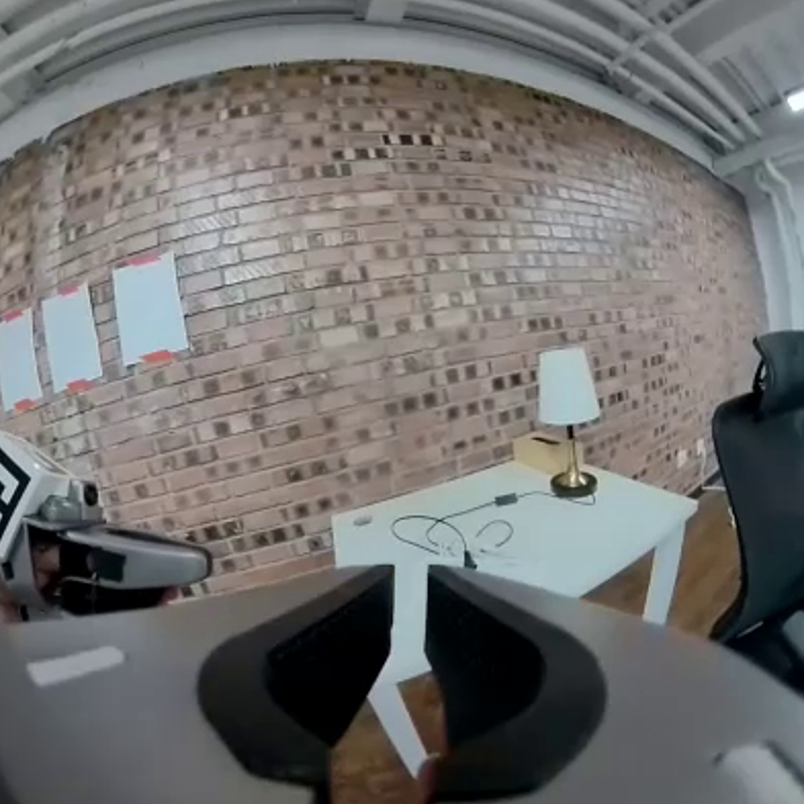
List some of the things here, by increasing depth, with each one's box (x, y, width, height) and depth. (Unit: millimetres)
white table lamp: [538, 348, 61, 149]; 702 mm
white paper sheet: [113, 252, 75, 114]; 706 mm
wooden box: [511, 432, 72, 43]; 925 mm

